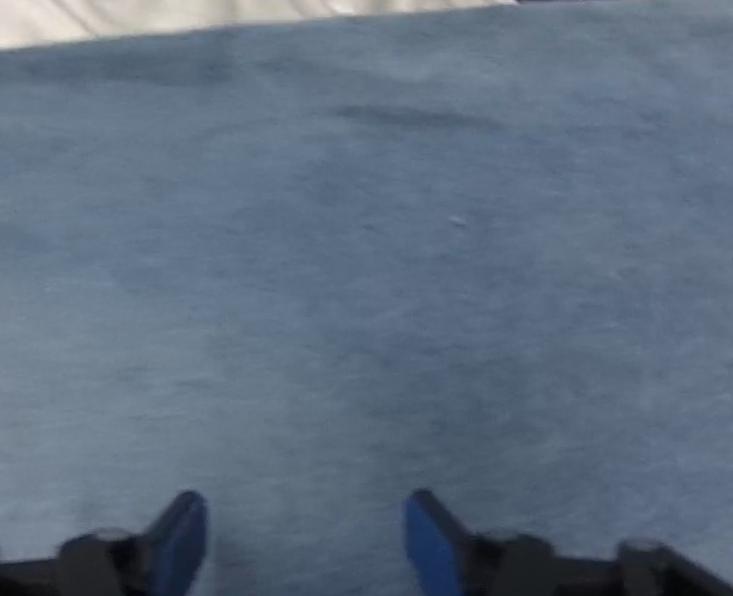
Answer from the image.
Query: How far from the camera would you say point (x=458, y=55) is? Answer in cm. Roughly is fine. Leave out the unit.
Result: 25
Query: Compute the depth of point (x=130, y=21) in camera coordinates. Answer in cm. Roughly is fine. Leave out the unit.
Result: 25
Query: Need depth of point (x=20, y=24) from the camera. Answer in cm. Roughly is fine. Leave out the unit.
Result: 22
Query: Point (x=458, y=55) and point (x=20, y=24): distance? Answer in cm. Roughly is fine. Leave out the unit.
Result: 18
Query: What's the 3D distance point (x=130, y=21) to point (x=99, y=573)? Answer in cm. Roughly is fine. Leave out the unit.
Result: 24
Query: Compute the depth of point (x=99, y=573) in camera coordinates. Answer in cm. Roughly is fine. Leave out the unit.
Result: 8
